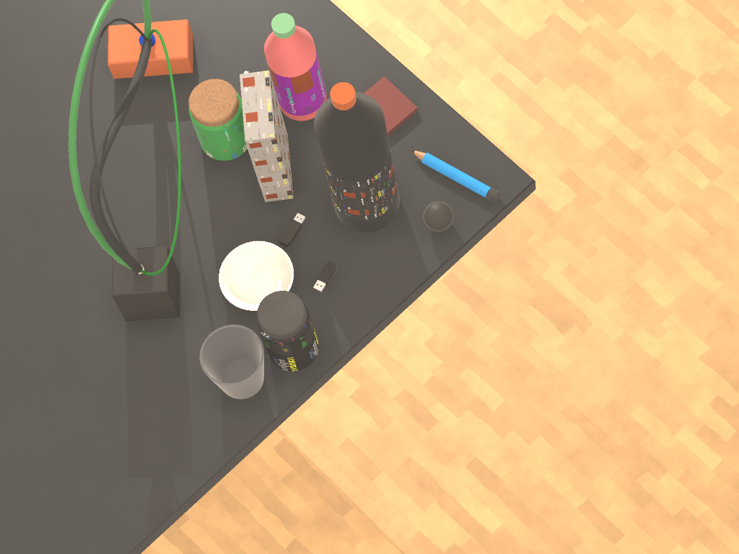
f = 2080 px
Looking at this photo, what's the depth of the plug at column 291, row 230?
Answer: 9.1 ft
What's the z-distance of the bowl at column 255, row 273 from the camera?
Answer: 9.0 ft
What's the camera depth reading for the ball at column 438, row 216?
Answer: 8.9 ft
From the camera, how far is the marker at column 457, row 176?
Answer: 9.1 ft
Determine whether the spot at pixel column 301, row 180 or the spot at pixel column 537, row 547 is closer to the camera.
Answer: the spot at pixel column 301, row 180
Find the depth of the spot at pixel column 9, row 301.
Answer: 9.1 ft
Give an estimate of the distance between the marker at column 457, row 176 and the bowl at column 255, row 273.
Answer: 1.0 ft
